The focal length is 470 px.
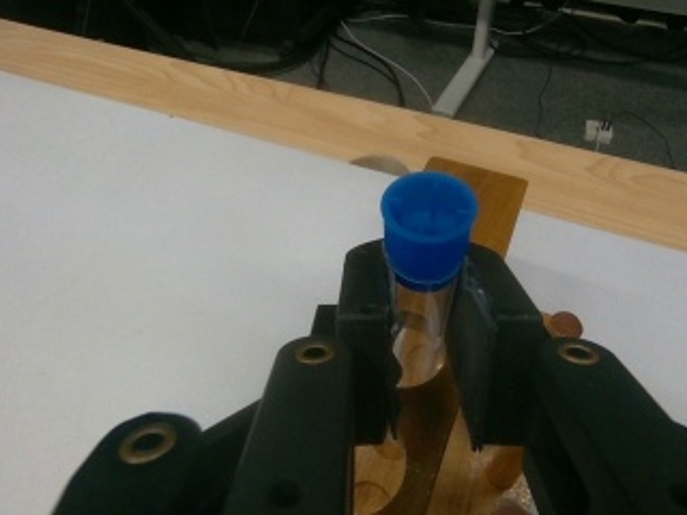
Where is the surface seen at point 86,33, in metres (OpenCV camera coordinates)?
(-0.726, -0.638, 1.364)

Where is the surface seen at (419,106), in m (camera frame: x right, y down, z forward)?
(0.239, -0.470, 1.434)

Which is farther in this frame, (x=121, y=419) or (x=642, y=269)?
(x=642, y=269)

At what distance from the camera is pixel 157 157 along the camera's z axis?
1.018ft

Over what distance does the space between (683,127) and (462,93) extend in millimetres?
645

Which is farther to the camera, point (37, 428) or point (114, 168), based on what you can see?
point (114, 168)

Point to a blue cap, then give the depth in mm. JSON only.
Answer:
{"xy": [430, 222], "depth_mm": 77}

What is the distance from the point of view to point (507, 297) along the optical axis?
0.079 m

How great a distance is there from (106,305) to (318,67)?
5.011 feet

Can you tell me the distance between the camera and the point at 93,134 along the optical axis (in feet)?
1.089

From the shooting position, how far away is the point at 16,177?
308mm

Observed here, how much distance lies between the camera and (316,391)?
0.205 ft

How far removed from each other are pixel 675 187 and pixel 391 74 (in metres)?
1.388

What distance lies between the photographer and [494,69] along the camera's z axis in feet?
4.992

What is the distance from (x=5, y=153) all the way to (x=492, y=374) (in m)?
0.363

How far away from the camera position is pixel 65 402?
0.206m

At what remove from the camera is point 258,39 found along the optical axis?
1496 mm

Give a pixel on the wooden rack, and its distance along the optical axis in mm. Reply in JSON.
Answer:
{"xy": [492, 198], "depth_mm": 148}

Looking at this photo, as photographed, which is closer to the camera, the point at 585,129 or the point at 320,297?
the point at 320,297
